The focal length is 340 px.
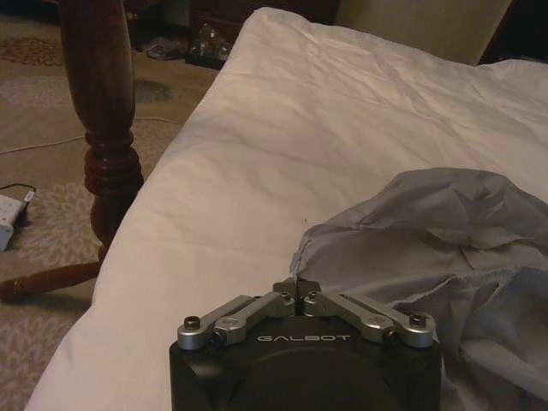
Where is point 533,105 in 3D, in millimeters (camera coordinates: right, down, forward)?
(833, -336, 1079)

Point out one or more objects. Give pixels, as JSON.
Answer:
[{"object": "shirt", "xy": [428, 231]}]

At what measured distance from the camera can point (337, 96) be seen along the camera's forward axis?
689 millimetres

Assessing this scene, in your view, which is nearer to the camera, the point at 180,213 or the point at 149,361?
the point at 149,361

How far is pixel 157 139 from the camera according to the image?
1673 millimetres

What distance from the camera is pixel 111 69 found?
0.518 meters

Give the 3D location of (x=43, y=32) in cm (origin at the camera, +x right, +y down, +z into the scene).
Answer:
(-177.0, -134.8, 254.6)

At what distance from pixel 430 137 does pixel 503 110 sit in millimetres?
525

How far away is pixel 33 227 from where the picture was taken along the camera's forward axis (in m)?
1.088

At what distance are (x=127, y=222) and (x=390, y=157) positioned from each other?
16.17 inches

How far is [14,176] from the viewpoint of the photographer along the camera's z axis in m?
1.254

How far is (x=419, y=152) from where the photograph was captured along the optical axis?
1.897 feet

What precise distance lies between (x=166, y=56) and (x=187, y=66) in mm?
202

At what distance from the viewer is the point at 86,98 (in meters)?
0.527

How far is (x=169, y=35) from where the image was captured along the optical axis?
310.1 cm

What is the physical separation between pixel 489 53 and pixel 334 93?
11.195 ft

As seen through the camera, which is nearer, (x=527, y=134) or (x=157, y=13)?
(x=527, y=134)

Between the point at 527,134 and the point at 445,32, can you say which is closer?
the point at 527,134
